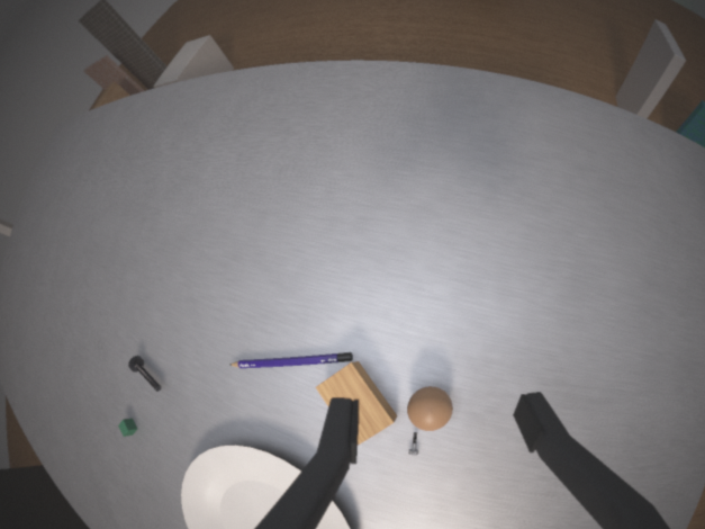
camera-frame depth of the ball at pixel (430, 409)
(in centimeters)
23.0
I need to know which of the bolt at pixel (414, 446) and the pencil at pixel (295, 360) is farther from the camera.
pencil
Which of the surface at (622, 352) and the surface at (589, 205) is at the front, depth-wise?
surface at (622, 352)
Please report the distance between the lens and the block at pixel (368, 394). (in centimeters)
25.4
